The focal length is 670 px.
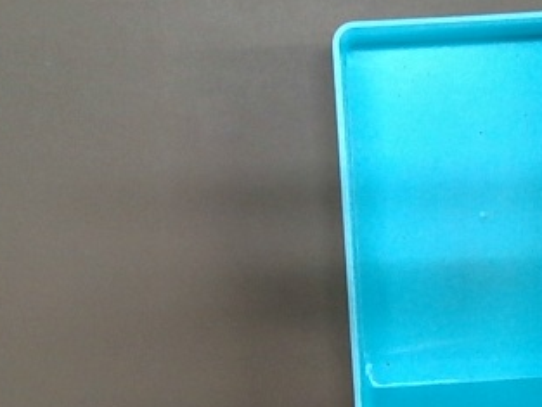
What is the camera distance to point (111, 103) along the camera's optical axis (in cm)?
56.1

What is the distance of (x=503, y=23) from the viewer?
17.49 inches

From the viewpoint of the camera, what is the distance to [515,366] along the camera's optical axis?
575 mm

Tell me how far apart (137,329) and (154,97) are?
20.1 cm

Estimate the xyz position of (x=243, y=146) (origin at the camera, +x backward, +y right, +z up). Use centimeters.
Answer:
(-55.9, -2.2, 4.7)

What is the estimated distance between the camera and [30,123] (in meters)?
0.569

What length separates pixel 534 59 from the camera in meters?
0.524

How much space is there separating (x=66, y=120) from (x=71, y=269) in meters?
0.127

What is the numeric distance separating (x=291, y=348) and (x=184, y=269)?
0.116 metres

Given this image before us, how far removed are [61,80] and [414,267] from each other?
330mm

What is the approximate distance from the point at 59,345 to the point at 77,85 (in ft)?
0.739

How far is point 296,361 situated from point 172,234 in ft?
0.506

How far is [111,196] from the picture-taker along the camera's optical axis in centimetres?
57.5

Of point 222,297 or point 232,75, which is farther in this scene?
point 222,297

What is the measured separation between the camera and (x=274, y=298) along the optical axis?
581 millimetres

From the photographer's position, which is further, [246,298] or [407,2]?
[246,298]

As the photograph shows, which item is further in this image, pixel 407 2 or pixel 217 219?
pixel 217 219

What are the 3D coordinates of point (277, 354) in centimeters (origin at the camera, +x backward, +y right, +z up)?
(-59.0, 0.7, -13.2)

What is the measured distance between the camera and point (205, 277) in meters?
0.582

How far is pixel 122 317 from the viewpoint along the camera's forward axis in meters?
0.595

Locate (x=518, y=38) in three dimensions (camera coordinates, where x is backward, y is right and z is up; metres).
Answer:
(-0.516, 0.197, 0.131)
